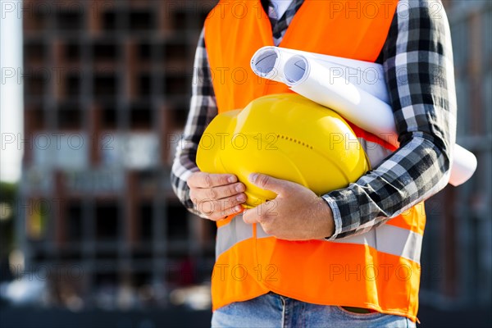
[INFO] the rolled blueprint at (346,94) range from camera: 6 feet
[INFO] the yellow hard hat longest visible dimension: 1 foot
